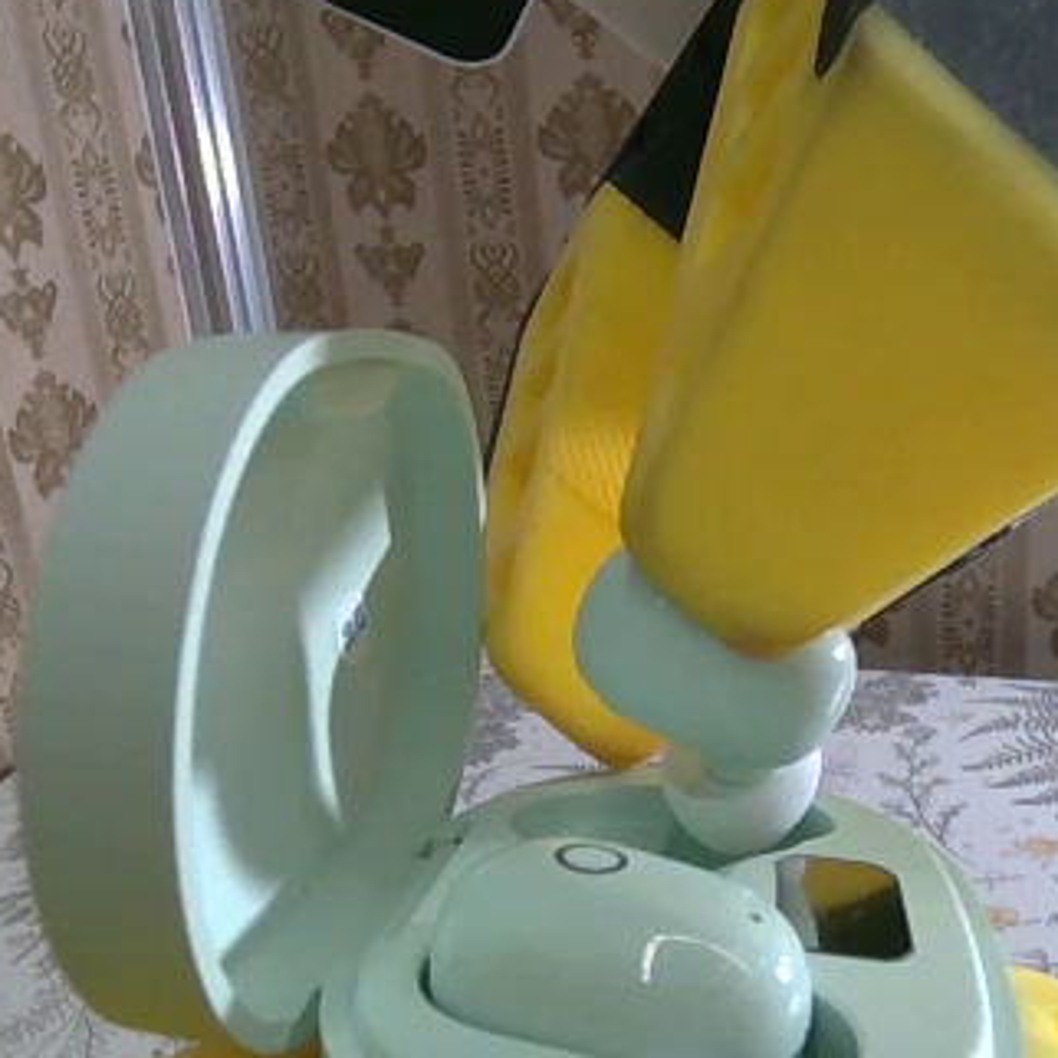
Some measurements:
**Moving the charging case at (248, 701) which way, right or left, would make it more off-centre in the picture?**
left

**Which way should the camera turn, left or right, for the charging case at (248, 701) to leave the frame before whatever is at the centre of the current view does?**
right

